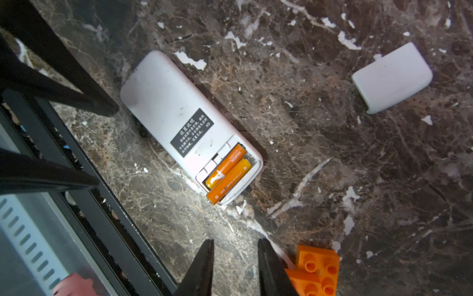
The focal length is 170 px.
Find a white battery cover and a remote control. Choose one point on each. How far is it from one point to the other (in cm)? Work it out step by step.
White battery cover: pixel (392, 78), depth: about 12.9 cm
Remote control: pixel (166, 102), depth: about 13.7 cm
Difference across the image: about 17.9 cm
Depth difference = 13.7 - 12.9 = 0.8 cm
Straight-line distance = sqrt(difference across the image^2 + depth difference^2) = sqrt(17.9^2 + 0.8^2) = 17.9 cm
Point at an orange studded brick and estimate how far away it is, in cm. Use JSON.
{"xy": [317, 271], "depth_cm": 13.4}
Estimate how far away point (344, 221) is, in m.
0.142
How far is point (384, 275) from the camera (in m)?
0.139
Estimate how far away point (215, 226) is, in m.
0.155
